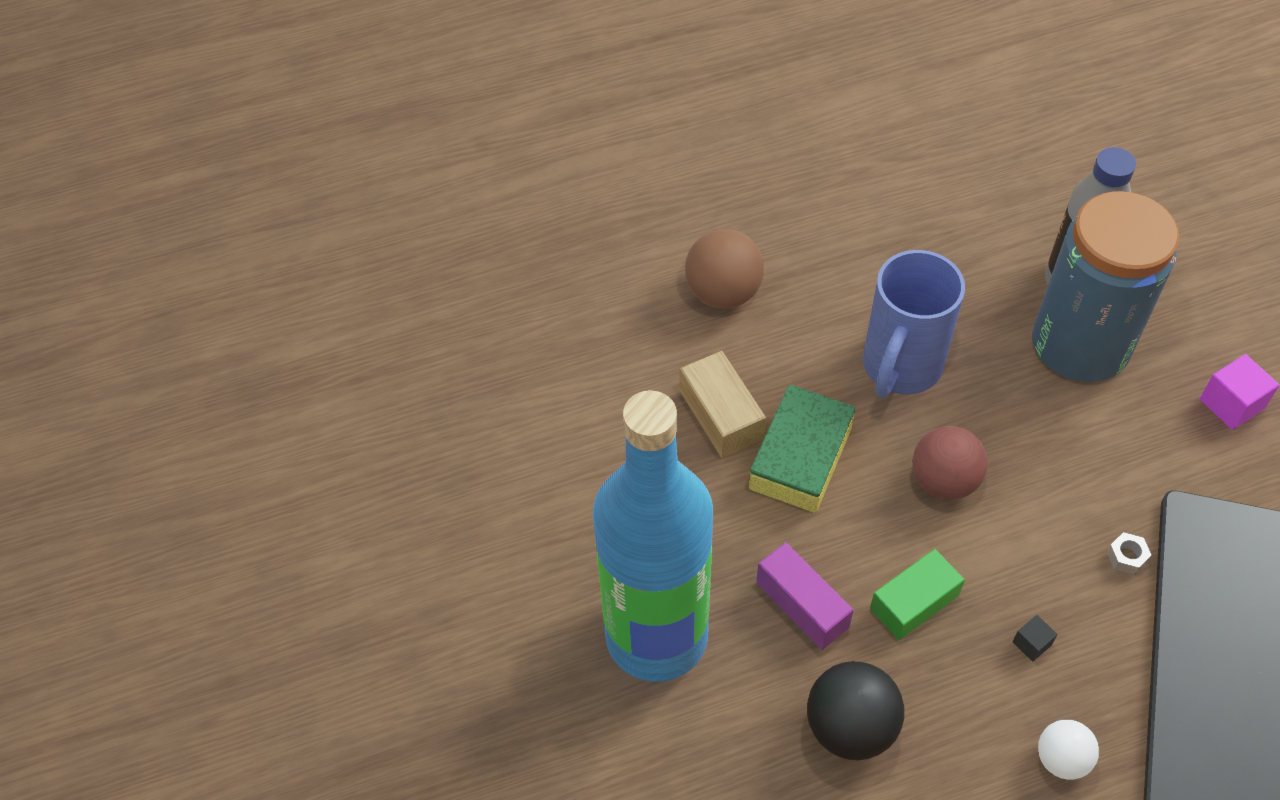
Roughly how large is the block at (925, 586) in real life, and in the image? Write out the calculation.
Physical span ≈ 6.6 cm
Edge pixels: (881, 620), (952, 567)
Apparent span = sqrt((952 - 881)^2 + (620 - 567)^2) = 89 px
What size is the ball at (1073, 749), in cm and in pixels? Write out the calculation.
Physical span ≈ 3.9 cm
Edge pixels: (1038, 749), (1098, 749)
Apparent span = 1098 - 1038 = 60 px
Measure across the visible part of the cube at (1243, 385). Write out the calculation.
Physical span ≈ 4.8 cm
Edge pixels: (1217, 414), (1260, 368)
Apparent span = sqrt((1260 - 1217)^2 + (414 - 368)^2) = 63 px
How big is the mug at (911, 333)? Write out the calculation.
Physical span ≈ 11.9 cm
Edge pixels: (900, 393), (927, 251)
Apparent span = sqrt((927 - 900)^2 + (393 - 251)^2) = 145 px
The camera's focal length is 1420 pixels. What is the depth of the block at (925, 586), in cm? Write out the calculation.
Depth = focal length * physical span / apparent span = 1420 * 6.6 / 89 = 105.3 cm
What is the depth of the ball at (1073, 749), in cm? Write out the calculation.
Depth = focal length * physical span / apparent span = 1420 * 3.9 / 60 = 92.3 cm
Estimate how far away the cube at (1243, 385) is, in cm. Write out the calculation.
Depth = focal length * physical span / apparent span = 1420 * 4.8 / 63 = 108.2 cm
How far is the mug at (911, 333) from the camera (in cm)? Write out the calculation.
Depth = focal length * physical span / apparent span = 1420 * 11.9 / 145 = 116.5 cm
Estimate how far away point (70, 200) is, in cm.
129.8
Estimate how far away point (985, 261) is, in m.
1.235
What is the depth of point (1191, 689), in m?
1.004
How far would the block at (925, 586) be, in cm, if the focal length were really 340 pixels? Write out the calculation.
Depth = focal length * physical span / apparent span = 340 * 6.6 / 89 = 25.2 cm
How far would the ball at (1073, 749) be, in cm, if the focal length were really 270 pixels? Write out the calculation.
Depth = focal length * physical span / apparent span = 270 * 3.9 / 60 = 17.6 cm
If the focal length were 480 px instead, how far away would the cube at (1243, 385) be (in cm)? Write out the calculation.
Depth = focal length * physical span / apparent span = 480 * 4.8 / 63 = 36.6 cm
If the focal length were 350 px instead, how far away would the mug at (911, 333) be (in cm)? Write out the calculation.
Depth = focal length * physical span / apparent span = 350 * 11.9 / 145 = 28.7 cm
